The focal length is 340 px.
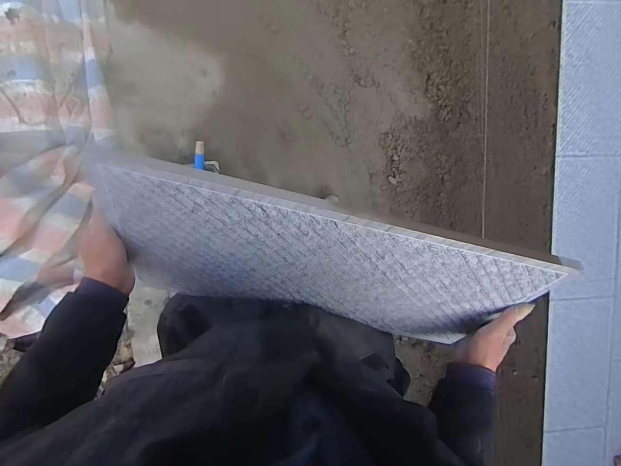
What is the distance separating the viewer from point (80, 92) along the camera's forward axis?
1.365m

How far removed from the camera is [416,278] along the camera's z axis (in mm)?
484

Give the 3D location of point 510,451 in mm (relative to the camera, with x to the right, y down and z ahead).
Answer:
(877, 958, 1496)

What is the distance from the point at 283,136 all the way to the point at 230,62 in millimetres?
357

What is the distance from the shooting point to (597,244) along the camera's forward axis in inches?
57.60

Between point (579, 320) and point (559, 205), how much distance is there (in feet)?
1.655

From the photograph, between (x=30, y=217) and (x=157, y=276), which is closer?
(x=157, y=276)

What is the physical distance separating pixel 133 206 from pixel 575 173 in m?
1.675

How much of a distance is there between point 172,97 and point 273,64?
0.440 metres

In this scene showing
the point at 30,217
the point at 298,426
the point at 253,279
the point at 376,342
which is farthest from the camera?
the point at 30,217

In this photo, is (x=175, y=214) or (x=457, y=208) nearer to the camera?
(x=175, y=214)

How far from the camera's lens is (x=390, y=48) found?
1.412 m

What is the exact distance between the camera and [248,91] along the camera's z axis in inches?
55.37

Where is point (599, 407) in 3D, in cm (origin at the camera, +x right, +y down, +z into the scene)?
(129.3, 78.3, 153.1)

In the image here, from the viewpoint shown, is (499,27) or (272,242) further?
(499,27)

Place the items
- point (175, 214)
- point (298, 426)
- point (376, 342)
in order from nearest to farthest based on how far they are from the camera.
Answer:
point (298, 426) → point (175, 214) → point (376, 342)

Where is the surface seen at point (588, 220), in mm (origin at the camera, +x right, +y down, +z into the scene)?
(1183, -55, 1452)

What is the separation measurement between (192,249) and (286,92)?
1.114 meters

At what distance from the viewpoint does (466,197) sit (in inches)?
55.89

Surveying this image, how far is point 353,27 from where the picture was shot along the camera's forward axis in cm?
139.8

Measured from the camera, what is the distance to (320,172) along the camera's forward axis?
1.478 m

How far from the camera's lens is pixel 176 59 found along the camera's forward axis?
1.385m

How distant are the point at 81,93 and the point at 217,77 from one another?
1.765ft
